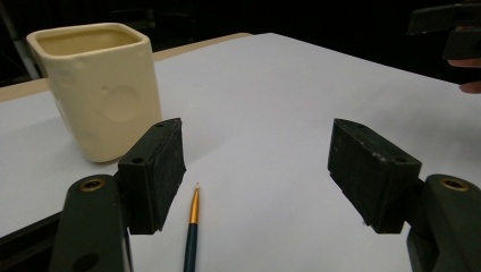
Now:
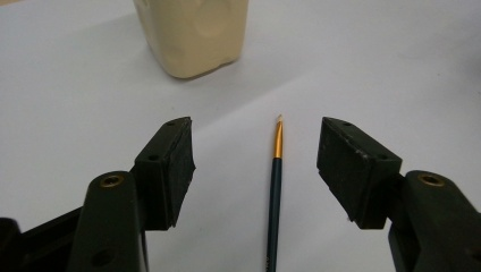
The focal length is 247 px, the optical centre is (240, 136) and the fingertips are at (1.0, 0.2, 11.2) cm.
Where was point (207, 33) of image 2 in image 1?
[118, 118]
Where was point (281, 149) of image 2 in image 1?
[197, 214]
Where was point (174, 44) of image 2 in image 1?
[87, 130]
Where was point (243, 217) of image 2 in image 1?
out of view
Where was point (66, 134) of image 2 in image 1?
out of view
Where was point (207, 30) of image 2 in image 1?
[118, 115]
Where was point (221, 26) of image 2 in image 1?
[133, 112]
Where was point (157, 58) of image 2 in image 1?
[79, 149]
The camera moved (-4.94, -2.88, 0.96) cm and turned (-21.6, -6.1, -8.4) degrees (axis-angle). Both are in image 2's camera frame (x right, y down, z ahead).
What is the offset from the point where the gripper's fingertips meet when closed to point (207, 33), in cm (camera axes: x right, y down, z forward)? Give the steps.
Match in image 1: (118, 118)
Lens distortion: small
Corrected for the turn = (118, 118) rotated by (21.6, 6.1, 8.4) degrees = (148, 2)
Parallax in x = 148 - 207 = -59 px
Pixels from centre = 148 - 240 = -92 px
Depth = (focal length × move right - pixels from centre × move ahead) / parallax = (247 × (-4.94) - (-92) × 0.96) / (-59) = (-1220.18 - (-88.32)) / (-59) = -1131.86 / (-59) = 19.2 cm
Right of the camera = (x - centre x) × depth / focal length = (207 - 240) × 19.2 / 247 = -2.6 cm
Down from the camera = (y - centre y) × depth / focal length = (33 - 136) × 19.2 / 247 = -8.0 cm
Offset = (right, down, depth) - fingertips = (-2.6, -8.0, 19.2) - (1.0, 0.2, 11.2) = (-3.6, -8.2, 8.0) cm
Is that point where the fingertips would close? no
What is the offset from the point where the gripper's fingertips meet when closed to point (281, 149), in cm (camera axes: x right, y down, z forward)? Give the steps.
Match in image 1: (197, 214)
Lens distortion: small
Corrected for the turn = (197, 214) rotated by (21.6, 6.1, 8.4) degrees = (221, 113)
Parallax in x = 221 - 281 = -60 px
Pixels from centre = 221 - 240 = -19 px
Depth = (focal length × move right - pixels from centre × move ahead) / parallax = (247 × (-4.94) - (-19) × 0.96) / (-60) = (-1220.18 - (-18.24)) / (-60) = -1201.94 / (-60) = 20.0 cm
Right of the camera = (x - centre x) × depth / focal length = (281 - 240) × 20.0 / 247 = 3.3 cm
Down from the camera = (y - centre y) × depth / focal length = (149 - 136) × 20.0 / 247 = 1.1 cm
Offset = (right, down, depth) - fingertips = (3.3, 1.1, 20.0) - (1.0, 0.2, 11.2) = (2.3, 0.9, 8.8) cm
Is that point where the fingertips would close? no
